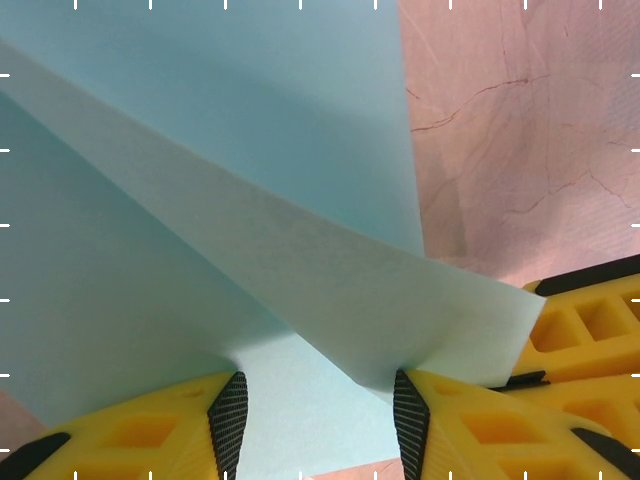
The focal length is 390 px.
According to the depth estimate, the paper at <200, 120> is 0.066 m from the camera.
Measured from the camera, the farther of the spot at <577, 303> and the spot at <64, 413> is the spot at <577, 303>.
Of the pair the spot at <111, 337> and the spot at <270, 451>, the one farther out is the spot at <270, 451>.
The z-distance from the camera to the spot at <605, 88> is 0.156 m.
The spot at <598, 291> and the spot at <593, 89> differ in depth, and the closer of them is the spot at <598, 291>.
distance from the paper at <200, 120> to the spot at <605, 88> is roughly 0.168 m
